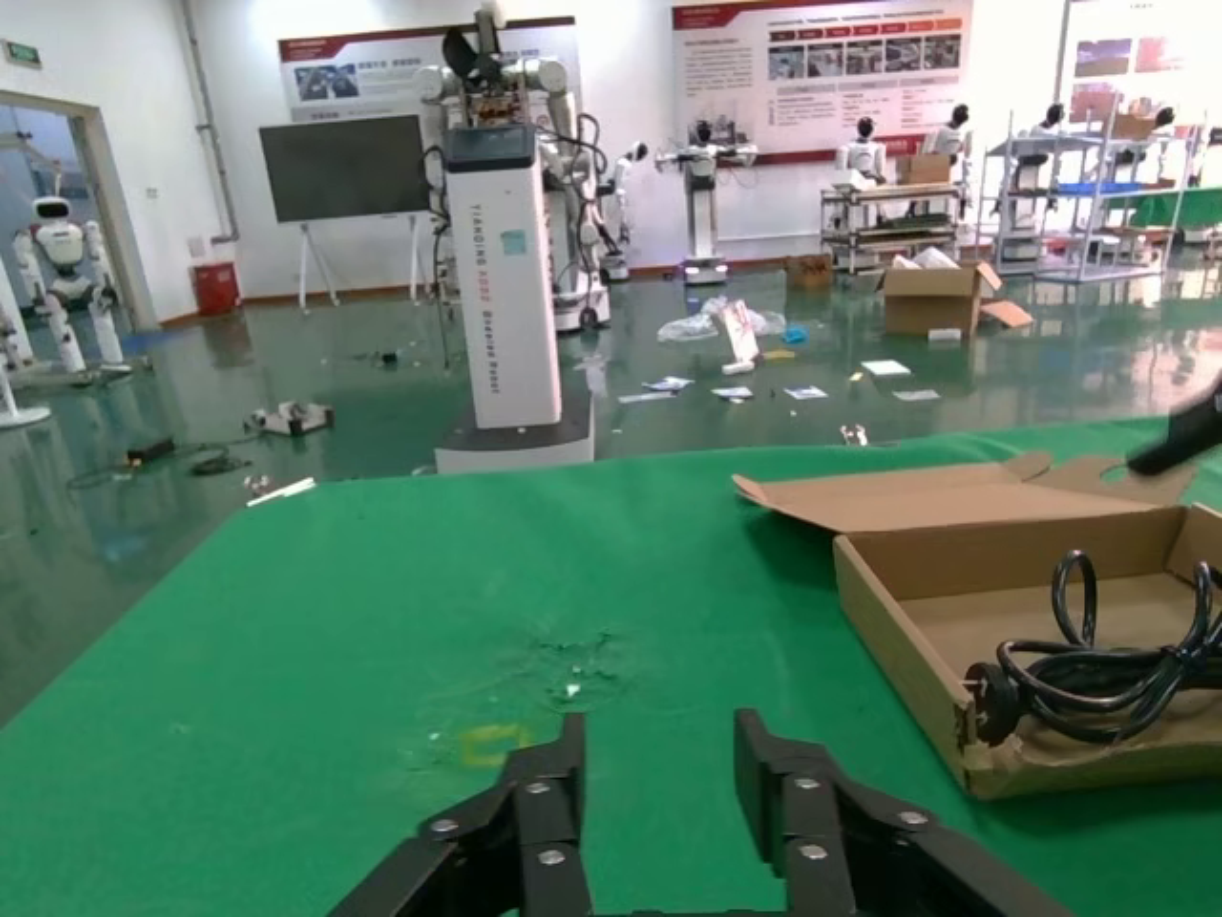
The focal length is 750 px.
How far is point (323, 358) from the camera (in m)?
4.930
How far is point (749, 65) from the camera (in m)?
6.005
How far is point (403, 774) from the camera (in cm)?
41.9
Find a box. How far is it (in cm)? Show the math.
Position in the image: (927, 167)
Edge pixels: (898, 170), (949, 170)
Size in the image = 949 - 898 = 51 px
Actual size: about 35.8 cm
Distance = focal length * actual size / size in the image = 750 * 35.8 / 51 = 526.5 cm
